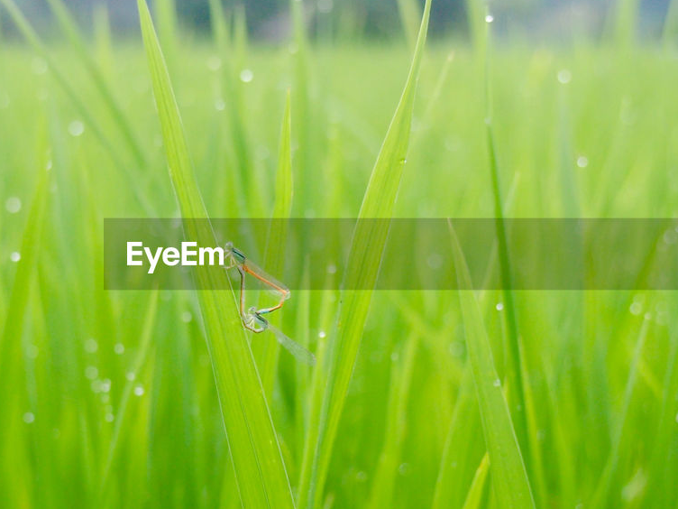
> Can you estimate how wide the mating damselfly pair located at x=261, y=314 actually is? Roughly is fine. Say it as you would aloud.
Twelve millimetres.
> How long is the mating damselfly pair located at x=261, y=314? Roughly is fine. Say it as you would aloud.
Thirty-two millimetres.
